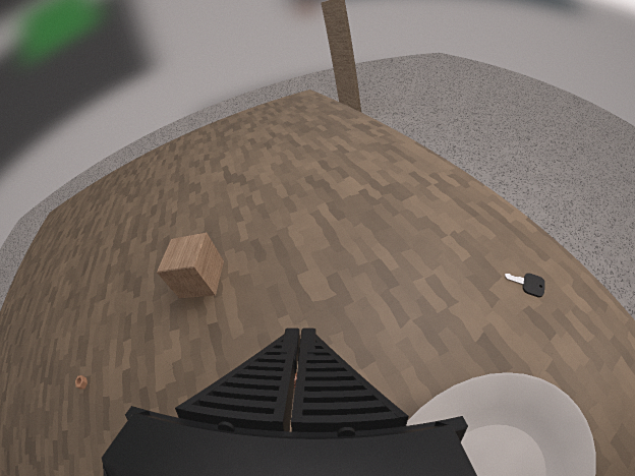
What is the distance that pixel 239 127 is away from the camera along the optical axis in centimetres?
71.0

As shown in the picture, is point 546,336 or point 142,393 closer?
point 546,336

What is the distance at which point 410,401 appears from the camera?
7.50 inches

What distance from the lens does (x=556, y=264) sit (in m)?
0.240

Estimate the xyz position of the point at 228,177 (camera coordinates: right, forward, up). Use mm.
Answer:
(-169, 506, 115)

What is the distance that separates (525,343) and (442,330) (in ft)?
0.280

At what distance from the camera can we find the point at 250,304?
11.42 inches

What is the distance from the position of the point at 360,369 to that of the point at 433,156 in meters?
0.367

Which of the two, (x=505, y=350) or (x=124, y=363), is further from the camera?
(x=124, y=363)

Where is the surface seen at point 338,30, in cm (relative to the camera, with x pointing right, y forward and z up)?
(16.7, 184.7, 169.6)

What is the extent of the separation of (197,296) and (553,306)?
39.5 cm

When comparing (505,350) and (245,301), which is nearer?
(505,350)

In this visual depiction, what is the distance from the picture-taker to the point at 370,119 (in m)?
0.584

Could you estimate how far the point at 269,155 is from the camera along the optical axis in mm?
539

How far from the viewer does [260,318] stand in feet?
0.903

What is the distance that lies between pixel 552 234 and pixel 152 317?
150.3cm

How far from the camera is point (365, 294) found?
0.898 feet
